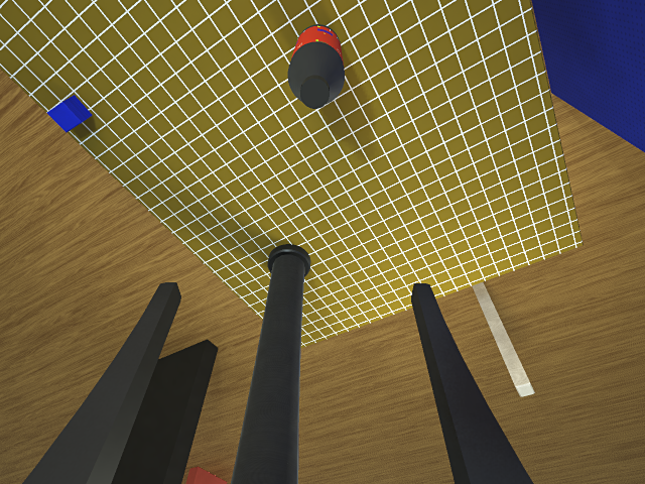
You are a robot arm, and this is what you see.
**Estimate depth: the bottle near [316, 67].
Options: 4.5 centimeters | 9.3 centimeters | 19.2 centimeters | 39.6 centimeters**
39.6 centimeters

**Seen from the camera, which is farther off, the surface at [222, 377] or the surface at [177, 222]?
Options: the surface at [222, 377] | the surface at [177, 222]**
the surface at [222, 377]

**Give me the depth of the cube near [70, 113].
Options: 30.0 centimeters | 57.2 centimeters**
57.2 centimeters

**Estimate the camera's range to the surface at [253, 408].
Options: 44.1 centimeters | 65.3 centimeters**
44.1 centimeters

